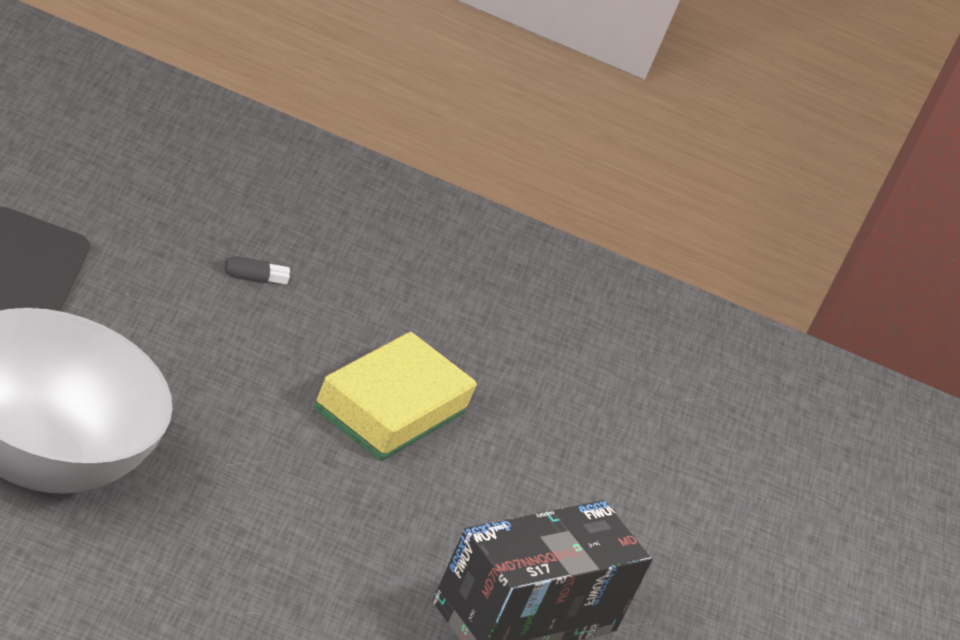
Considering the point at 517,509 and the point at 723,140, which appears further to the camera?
the point at 723,140

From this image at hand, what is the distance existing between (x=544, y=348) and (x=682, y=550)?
0.214m

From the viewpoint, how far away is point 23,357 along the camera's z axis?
186.8cm

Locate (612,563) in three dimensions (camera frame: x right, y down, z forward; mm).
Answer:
(85, 156, 1840)

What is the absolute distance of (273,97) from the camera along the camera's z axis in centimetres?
381.1

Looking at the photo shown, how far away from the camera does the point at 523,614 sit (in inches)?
71.47

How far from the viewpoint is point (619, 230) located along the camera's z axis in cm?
383.8

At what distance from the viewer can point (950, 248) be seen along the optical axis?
113.36 inches

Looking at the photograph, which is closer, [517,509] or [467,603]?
[467,603]

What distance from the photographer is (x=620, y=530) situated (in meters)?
1.870

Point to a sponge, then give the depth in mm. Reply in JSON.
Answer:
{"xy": [395, 396], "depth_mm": 1965}

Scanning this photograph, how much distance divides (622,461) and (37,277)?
43.2 centimetres

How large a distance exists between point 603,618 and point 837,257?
7.068ft

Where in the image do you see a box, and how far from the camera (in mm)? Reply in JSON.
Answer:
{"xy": [543, 576], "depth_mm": 1807}

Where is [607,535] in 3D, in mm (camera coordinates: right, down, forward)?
(83, 140, 1861)

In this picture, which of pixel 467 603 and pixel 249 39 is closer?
pixel 467 603

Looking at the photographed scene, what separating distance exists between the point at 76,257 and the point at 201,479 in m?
0.220

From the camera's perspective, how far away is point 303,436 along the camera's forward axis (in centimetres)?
194.7

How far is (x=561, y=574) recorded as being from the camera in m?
1.815
